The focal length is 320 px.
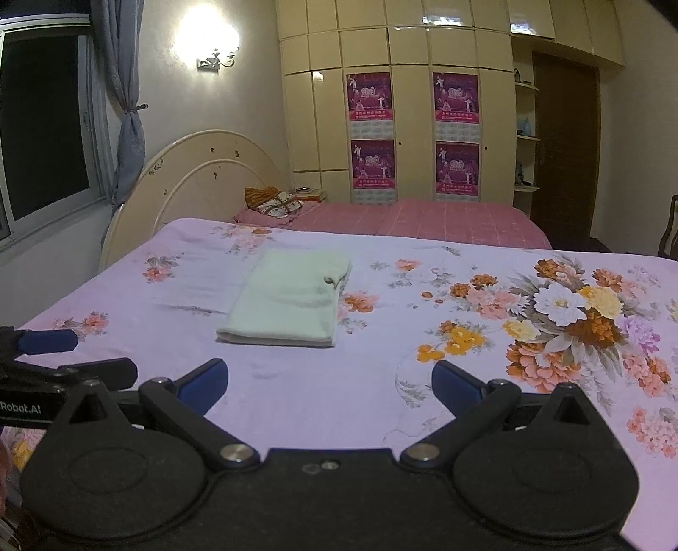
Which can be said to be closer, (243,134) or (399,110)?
(243,134)

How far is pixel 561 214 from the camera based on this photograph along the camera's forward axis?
103.89 inches

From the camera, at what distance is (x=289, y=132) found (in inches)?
101.24

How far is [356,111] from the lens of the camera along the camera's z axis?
2358mm

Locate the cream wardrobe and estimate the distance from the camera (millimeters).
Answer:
(415,106), 2213 millimeters

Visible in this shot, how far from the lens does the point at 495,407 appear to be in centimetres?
7.5

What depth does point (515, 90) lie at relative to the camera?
1897 millimetres

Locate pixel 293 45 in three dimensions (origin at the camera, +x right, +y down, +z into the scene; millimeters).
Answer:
(-344, -2137, 2136)

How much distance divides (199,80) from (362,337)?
183.0 cm

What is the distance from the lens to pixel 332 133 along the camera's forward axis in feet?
8.21

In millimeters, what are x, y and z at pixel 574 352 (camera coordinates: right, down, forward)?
(333, 84, 337)

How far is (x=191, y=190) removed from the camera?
4.983 feet

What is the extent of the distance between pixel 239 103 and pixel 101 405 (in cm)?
230.2

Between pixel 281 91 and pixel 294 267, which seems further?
pixel 281 91

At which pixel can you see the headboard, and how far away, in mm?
(191, 178), 1498 mm

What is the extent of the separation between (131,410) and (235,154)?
2074mm

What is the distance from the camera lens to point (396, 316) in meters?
0.50

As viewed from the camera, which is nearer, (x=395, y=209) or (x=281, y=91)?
(x=395, y=209)

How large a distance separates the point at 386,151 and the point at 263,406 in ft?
8.42
